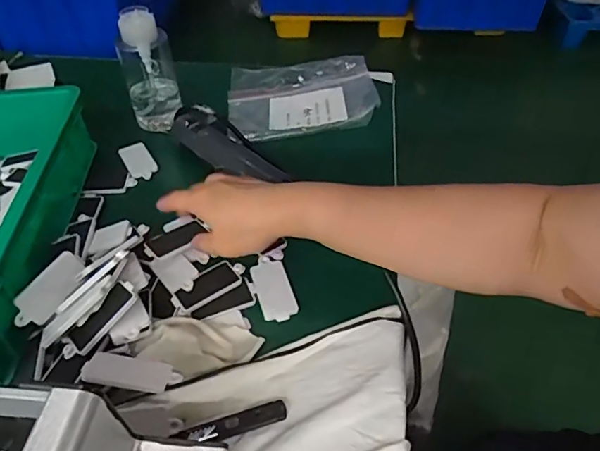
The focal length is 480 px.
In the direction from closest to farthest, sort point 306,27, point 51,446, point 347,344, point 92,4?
point 51,446 → point 347,344 → point 92,4 → point 306,27

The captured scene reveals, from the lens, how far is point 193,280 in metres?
0.44

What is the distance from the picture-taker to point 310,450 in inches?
13.70

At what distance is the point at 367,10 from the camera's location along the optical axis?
84.13 inches

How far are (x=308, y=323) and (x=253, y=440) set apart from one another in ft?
0.35

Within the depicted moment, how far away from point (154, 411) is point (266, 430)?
83mm

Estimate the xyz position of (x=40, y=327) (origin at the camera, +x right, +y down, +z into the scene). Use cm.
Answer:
(-21.7, 8.5, 39.9)

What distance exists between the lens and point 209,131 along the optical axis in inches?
22.09

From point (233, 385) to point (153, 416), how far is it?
0.207 ft

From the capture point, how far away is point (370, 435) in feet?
1.17

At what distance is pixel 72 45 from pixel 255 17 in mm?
840

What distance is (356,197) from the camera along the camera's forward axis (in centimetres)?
38.6

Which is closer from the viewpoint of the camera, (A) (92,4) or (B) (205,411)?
(B) (205,411)

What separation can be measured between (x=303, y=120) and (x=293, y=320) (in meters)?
0.28

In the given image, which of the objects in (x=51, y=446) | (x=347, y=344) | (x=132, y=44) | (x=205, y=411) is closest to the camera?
(x=51, y=446)

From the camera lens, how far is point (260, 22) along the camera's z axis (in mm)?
2144

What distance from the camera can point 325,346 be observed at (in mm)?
399

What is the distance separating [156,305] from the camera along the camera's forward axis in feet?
1.41

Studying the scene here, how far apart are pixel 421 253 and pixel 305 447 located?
0.18 m

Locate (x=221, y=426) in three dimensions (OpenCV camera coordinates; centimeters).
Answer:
(-5.8, 15.0, 35.5)

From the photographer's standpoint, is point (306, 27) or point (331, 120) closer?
point (331, 120)

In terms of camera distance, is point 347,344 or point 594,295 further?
point 347,344

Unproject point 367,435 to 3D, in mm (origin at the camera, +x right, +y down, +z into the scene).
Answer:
(51, 157, 357)
